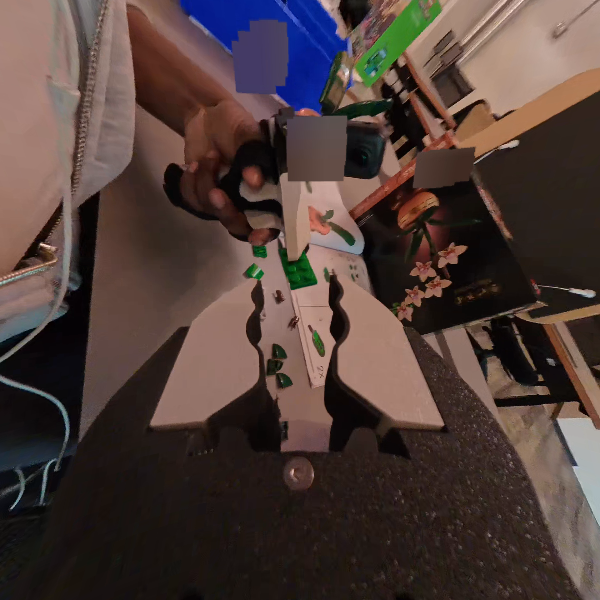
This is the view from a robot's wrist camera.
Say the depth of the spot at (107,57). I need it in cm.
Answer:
Close to 12.0 centimetres.
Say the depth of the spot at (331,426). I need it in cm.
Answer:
Close to 27.7 centimetres.
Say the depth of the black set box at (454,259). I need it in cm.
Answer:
Close to 34.2 centimetres.
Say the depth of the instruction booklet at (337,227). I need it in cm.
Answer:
Close to 41.0 centimetres.
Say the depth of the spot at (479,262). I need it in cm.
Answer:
Close to 32.1 centimetres.
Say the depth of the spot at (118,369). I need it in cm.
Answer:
Close to 18.0 centimetres.
